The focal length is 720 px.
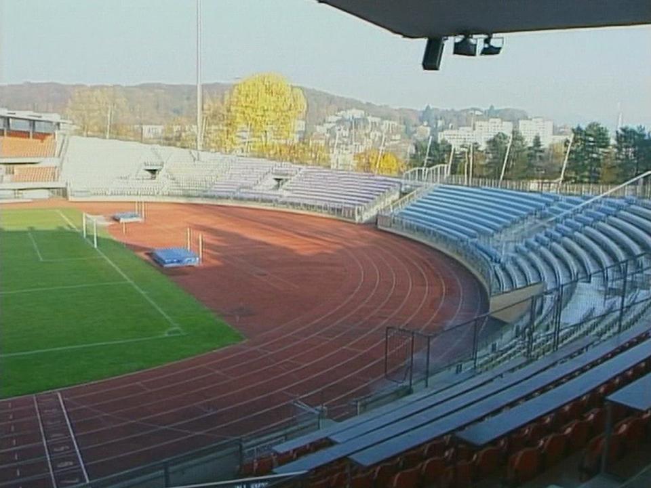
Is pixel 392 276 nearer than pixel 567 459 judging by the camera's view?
No

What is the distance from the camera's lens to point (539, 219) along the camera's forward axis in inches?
860

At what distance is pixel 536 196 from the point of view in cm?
2525

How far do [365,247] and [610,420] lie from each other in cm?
2125

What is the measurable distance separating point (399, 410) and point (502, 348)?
425cm

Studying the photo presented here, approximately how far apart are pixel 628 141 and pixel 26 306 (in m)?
32.5

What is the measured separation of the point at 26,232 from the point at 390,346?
61.5ft

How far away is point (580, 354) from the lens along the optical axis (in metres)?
8.02

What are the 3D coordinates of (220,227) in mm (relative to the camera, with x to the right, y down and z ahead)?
(-4325, -681, 29500)

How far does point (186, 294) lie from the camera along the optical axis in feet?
58.8

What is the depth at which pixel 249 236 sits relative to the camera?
89.6 ft

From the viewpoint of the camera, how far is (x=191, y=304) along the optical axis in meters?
16.9

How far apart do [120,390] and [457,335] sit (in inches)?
257

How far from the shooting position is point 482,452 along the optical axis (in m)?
4.78

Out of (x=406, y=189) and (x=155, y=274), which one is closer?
(x=155, y=274)

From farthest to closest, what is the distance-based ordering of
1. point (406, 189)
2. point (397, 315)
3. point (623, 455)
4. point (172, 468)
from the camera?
point (406, 189)
point (397, 315)
point (172, 468)
point (623, 455)

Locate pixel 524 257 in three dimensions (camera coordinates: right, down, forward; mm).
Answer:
(5201, 346, 18797)

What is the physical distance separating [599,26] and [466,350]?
7470 millimetres

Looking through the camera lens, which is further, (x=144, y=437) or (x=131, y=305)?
(x=131, y=305)

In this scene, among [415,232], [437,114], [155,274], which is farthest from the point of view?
[437,114]

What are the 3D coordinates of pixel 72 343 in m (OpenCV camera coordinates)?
(-4.82, 1.90, 13.73)

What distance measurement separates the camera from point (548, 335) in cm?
1015

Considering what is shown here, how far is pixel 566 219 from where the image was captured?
2042 cm
